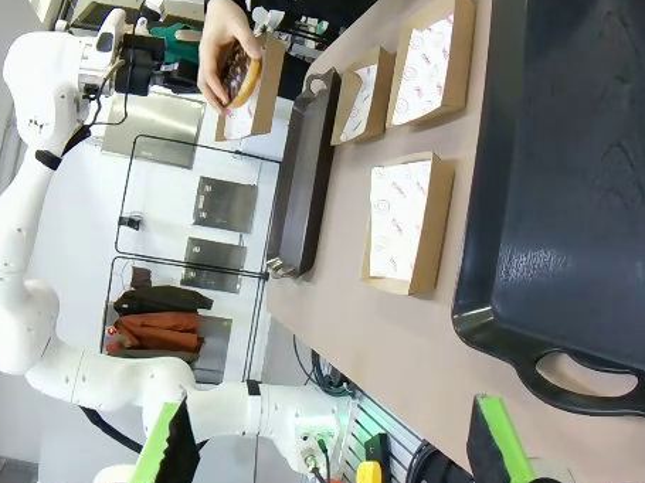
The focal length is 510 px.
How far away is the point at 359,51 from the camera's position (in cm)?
85.4

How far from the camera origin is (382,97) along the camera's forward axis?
2.230 ft

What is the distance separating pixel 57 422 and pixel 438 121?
13.600 ft

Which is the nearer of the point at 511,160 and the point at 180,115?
the point at 511,160

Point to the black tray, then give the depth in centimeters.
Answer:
(630, 170), 28.5 centimeters

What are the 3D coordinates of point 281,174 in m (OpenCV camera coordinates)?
(-0.092, -0.149, 1.142)

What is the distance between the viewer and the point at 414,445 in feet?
2.384

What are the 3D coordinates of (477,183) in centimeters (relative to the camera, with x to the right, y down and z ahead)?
(12.8, -4.9, 41.5)

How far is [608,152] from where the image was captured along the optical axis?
304mm

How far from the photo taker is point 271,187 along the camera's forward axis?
4.232m

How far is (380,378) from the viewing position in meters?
0.583

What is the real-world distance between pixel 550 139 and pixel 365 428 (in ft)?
2.242

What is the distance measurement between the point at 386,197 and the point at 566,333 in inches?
12.21

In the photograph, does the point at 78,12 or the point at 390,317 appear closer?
the point at 390,317

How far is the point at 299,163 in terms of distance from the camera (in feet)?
3.393

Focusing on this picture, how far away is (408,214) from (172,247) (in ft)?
12.162

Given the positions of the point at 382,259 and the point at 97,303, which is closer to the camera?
the point at 382,259

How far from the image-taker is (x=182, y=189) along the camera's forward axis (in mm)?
4042
